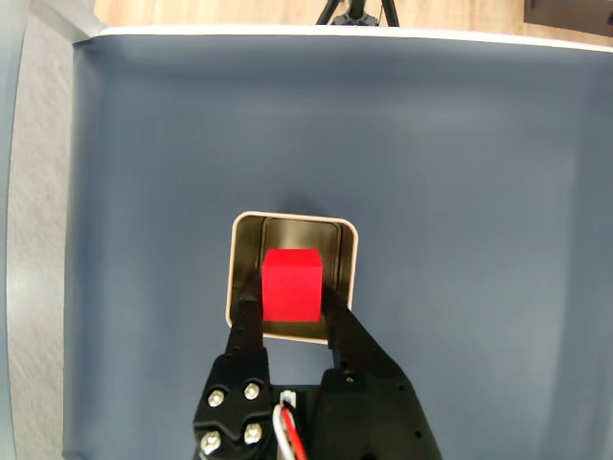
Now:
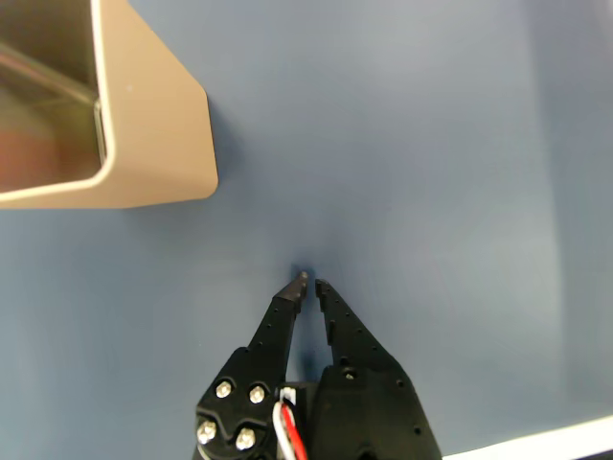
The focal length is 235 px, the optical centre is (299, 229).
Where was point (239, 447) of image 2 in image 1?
on the gripper
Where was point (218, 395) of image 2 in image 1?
on the gripper
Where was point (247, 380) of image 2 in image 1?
on the gripper
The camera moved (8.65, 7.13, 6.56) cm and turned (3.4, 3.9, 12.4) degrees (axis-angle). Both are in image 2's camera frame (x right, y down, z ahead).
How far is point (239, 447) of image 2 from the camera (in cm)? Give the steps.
Match in image 1: it moves with the camera, so can't triangulate
Depth ≈ 6.5 cm
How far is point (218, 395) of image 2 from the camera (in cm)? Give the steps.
Match in image 1: it moves with the camera, so can't triangulate
Depth ≈ 7.5 cm
